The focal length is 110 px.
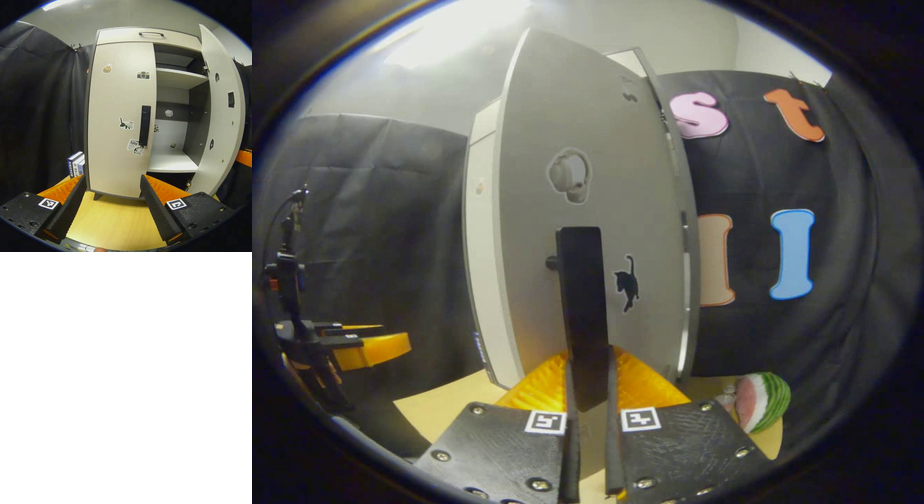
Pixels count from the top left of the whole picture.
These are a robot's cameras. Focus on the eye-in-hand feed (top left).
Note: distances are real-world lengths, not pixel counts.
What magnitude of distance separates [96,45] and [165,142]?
2.367 feet

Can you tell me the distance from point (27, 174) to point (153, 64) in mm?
987

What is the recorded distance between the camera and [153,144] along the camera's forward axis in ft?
2.23

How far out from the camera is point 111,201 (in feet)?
1.80

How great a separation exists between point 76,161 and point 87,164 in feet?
0.62

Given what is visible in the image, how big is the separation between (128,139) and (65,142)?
76.2 centimetres

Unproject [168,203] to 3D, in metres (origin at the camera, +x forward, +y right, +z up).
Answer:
(0.065, 0.037, -0.071)

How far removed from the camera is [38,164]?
1.875 ft

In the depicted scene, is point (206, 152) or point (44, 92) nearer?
point (206, 152)

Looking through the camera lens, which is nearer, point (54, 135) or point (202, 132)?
point (202, 132)

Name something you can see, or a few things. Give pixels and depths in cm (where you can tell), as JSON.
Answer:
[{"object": "table", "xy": [114, 223]}, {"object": "white shoe cabinet", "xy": [147, 33]}, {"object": "black vertical handle", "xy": [144, 125], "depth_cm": 35.0}]

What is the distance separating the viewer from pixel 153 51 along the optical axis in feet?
1.12

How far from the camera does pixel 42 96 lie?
23.44 inches

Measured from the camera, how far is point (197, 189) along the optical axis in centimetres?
33.2

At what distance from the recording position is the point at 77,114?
0.94m

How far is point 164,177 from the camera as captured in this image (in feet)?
1.76

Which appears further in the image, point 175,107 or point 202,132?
point 175,107

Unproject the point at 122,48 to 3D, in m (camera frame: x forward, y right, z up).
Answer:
(0.357, -0.003, 0.364)
